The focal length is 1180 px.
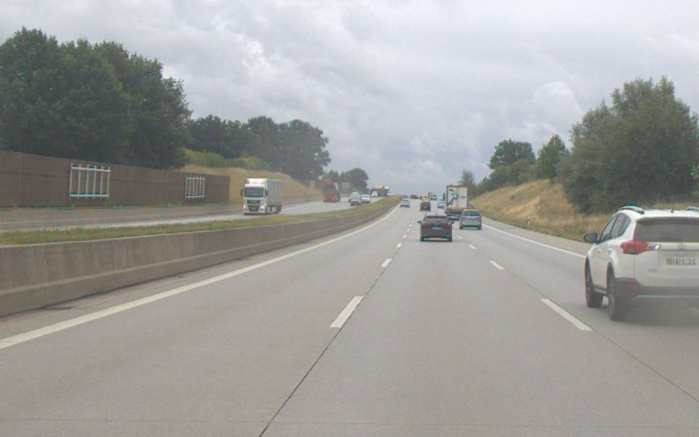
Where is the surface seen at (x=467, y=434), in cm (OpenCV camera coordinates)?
(85, 147, 837)

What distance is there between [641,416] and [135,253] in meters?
18.1

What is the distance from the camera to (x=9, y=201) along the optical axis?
75681mm

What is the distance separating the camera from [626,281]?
16639 mm

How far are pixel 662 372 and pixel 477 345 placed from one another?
2.75 meters

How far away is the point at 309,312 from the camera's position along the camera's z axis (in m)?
18.4

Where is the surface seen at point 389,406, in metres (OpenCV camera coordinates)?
(0.32, 1.45, 9.54)

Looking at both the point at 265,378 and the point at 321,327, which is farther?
the point at 321,327

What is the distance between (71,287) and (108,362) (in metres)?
9.05

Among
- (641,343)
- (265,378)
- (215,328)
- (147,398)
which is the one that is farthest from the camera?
(215,328)

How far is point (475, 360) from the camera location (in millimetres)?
12532

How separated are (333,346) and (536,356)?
240 cm

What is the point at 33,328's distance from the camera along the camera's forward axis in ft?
52.0

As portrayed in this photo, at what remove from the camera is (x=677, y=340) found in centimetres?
1467

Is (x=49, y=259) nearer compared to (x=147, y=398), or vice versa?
(x=147, y=398)

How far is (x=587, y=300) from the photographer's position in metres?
21.7

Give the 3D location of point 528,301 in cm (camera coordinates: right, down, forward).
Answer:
(321, 143, 2095)

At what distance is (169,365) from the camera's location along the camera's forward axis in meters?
12.2

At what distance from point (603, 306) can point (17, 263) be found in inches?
361

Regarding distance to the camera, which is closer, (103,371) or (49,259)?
(103,371)

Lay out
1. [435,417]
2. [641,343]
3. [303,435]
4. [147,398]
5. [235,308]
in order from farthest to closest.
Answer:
[235,308] > [641,343] > [147,398] > [435,417] > [303,435]

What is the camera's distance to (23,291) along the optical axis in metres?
18.6

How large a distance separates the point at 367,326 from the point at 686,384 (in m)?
6.09
